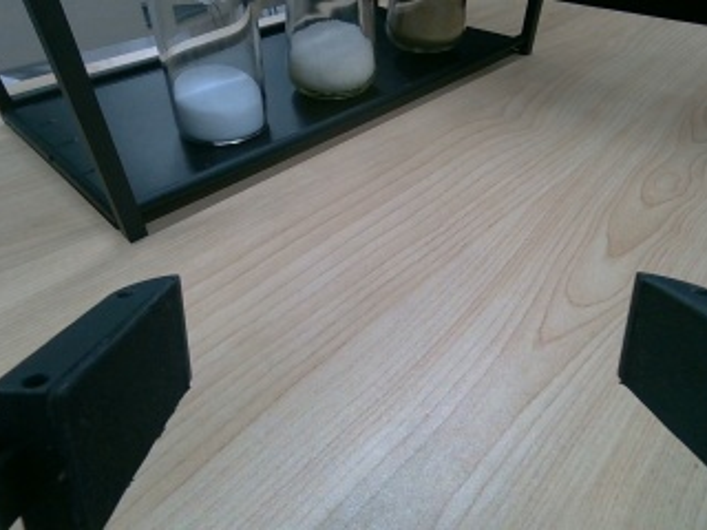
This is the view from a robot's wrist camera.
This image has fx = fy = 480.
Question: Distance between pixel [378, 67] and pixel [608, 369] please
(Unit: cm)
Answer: Around 30.6 centimetres, point to point.

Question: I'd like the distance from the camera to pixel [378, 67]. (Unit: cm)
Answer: Roughly 39.5 centimetres from the viewpoint.

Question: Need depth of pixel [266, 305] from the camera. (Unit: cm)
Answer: Pixel [266, 305] sits about 20.4 centimetres away.

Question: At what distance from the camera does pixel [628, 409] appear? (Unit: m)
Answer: Maybe 0.164 metres.

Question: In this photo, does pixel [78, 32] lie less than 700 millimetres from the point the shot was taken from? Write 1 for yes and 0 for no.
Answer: 0

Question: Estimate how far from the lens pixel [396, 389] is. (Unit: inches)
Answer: Somewhere near 6.8 inches.

